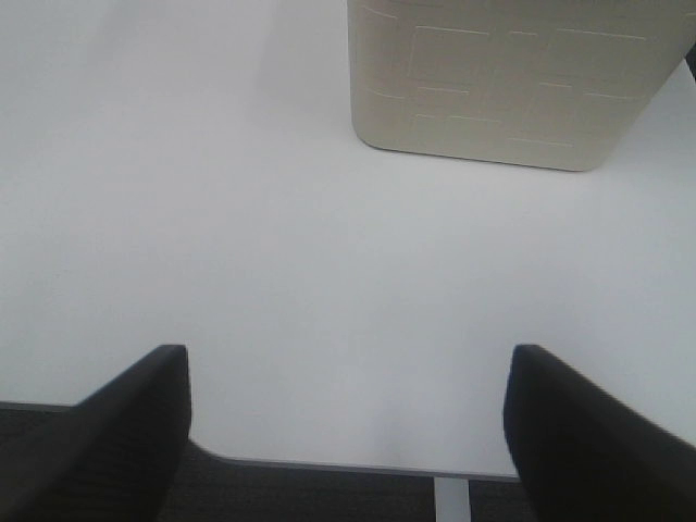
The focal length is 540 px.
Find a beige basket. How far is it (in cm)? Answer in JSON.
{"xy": [511, 88], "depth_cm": 31.1}
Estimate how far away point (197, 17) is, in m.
0.477
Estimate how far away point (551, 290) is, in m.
0.317
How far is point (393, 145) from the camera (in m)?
0.370
